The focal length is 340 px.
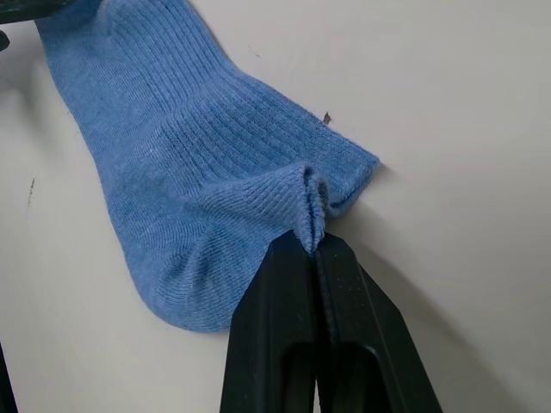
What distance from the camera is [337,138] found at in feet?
0.344

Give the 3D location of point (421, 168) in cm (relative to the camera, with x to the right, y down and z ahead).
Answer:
(4.2, -1.0, 9.6)

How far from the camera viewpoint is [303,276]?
2.78 inches

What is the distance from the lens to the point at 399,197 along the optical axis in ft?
0.315

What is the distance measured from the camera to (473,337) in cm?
8.2

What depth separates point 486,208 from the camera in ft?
0.290

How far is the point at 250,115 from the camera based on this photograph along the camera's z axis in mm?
116

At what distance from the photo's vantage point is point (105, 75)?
0.162m

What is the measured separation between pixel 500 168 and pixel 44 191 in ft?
0.629

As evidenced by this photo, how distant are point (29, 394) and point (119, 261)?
0.217ft

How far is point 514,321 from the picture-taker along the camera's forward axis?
0.263 ft

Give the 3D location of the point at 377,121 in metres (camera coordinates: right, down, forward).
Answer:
(0.032, -0.026, 0.104)

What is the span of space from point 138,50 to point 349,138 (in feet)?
0.364

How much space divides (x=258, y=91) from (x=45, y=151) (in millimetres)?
129

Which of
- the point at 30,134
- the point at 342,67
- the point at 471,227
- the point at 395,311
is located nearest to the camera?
the point at 395,311

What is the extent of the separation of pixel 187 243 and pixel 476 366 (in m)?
0.088

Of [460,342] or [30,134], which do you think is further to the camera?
[30,134]

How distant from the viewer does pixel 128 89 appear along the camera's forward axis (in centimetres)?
15.2

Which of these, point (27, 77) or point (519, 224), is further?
point (27, 77)

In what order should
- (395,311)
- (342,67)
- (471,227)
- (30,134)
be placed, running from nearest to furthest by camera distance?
(395,311), (471,227), (342,67), (30,134)

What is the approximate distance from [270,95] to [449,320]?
0.087 m

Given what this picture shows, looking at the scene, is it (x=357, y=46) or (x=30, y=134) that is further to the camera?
(x=30, y=134)

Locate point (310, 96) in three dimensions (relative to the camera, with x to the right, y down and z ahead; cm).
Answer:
(1.2, -3.7, 11.5)
